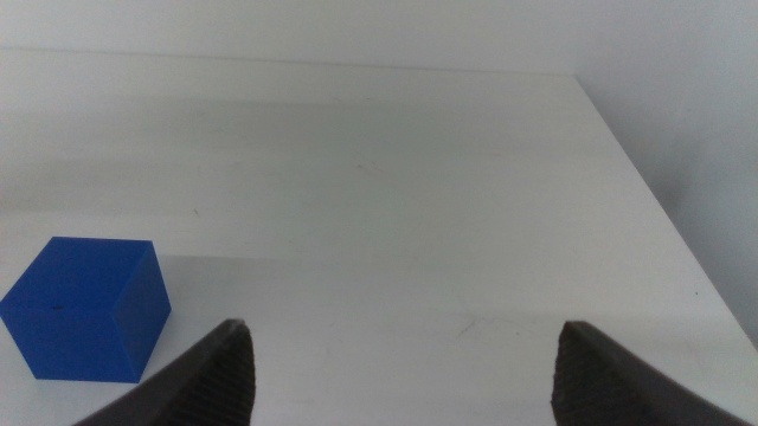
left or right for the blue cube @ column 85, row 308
Hmm, left.
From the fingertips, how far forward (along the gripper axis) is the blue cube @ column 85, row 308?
109mm more.
